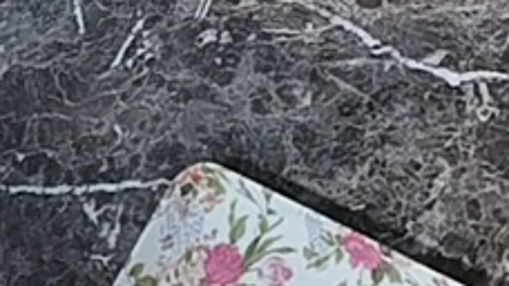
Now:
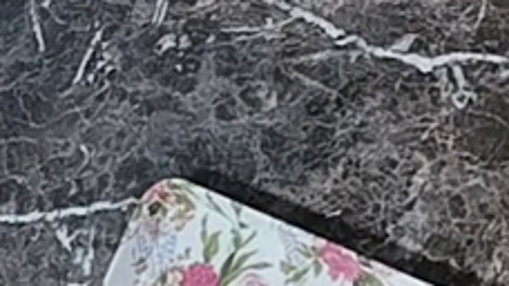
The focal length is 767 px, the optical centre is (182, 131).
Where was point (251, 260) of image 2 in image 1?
[275, 244]
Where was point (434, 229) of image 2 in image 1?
[450, 228]
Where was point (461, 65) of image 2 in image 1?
[486, 83]
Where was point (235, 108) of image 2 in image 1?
[270, 103]
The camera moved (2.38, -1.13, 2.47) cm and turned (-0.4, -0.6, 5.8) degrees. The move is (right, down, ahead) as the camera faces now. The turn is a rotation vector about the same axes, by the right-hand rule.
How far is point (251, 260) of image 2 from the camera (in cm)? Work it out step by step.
Same point in image 1: (275, 244)
Lens distortion: small
Corrected for the turn = (275, 244) rotated by (0.4, 0.6, -5.8) degrees = (294, 228)
Parallax in x = 294 - 251 = 43 px
Pixels from centre = 294 - 182 = 112 px
Depth = (focal length × move right - pixels from centre × move ahead) / parallax = (767 × 2.38 - 112 × 2.47) / 43 = (1825.46 - 276.64) / 43 = 1548.82 / 43 = 36.0 cm
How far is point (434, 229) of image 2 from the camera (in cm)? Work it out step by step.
Same point in image 1: (450, 228)
Lens distortion: too large to triangulate
Depth by eye ≈ 30.3 cm
